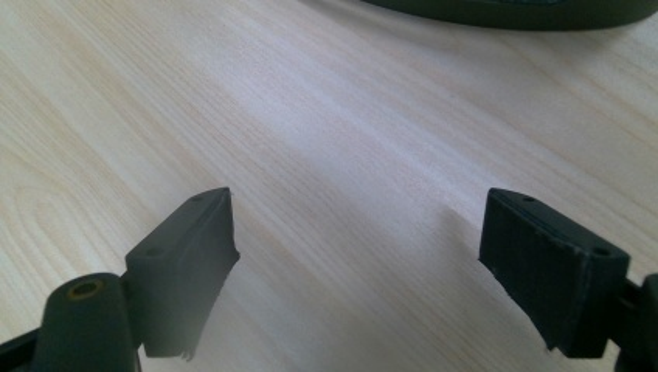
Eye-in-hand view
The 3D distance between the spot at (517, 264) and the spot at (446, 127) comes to 6.4cm.
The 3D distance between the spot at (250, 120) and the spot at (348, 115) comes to 4.1cm.
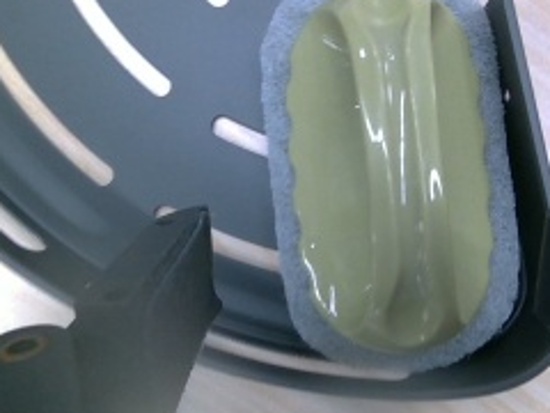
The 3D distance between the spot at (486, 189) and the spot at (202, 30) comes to 12.0cm.
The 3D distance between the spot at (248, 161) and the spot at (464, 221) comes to 8.5cm.
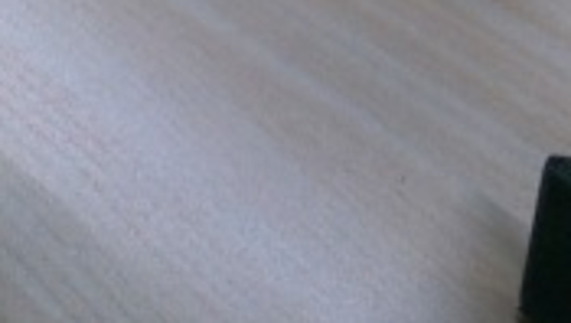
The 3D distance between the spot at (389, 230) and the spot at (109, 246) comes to 4.1cm.
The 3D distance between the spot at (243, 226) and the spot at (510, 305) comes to 3.9cm.
